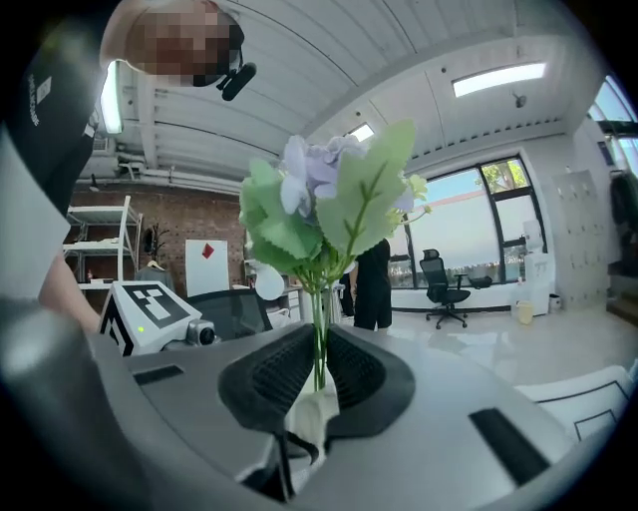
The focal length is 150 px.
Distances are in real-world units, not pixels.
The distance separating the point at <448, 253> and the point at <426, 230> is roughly 0.6 metres.
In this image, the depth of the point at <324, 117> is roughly 1.4 metres.
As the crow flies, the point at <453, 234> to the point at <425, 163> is 1.4 metres.
